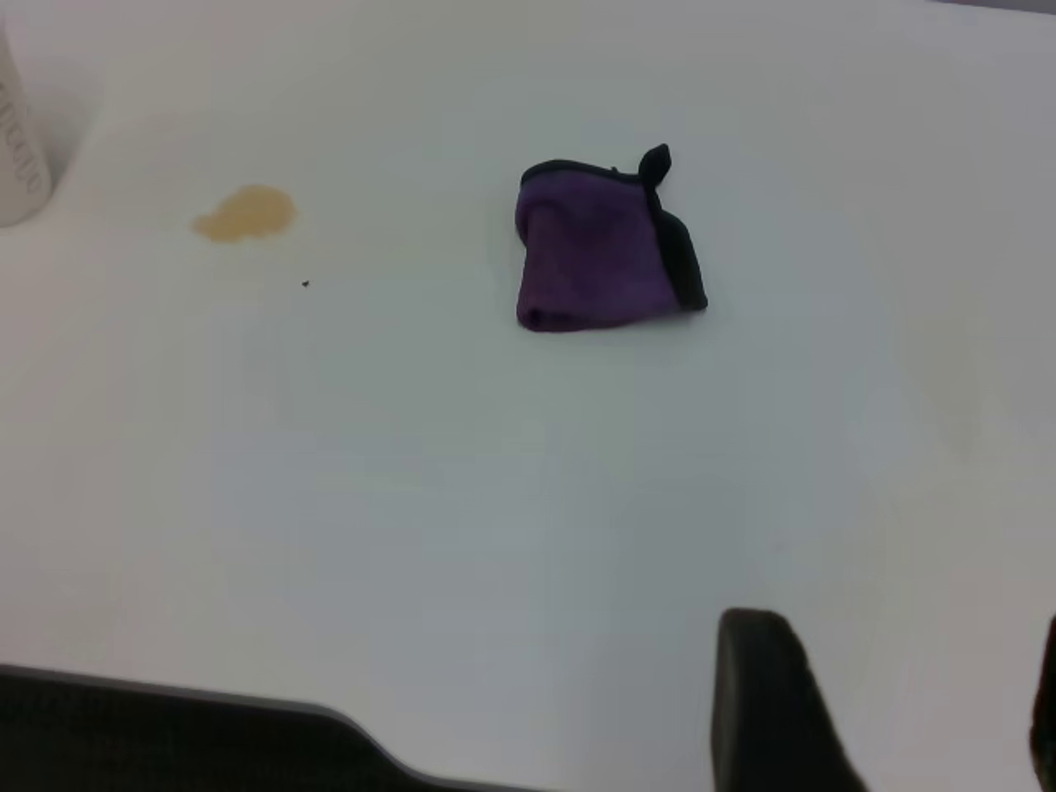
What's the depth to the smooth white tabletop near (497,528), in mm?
around 519 mm
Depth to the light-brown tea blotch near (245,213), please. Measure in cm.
around 63.0 cm
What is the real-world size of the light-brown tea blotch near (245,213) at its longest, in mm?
around 61 mm
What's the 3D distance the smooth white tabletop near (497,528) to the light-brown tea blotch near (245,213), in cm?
around 26.8 cm
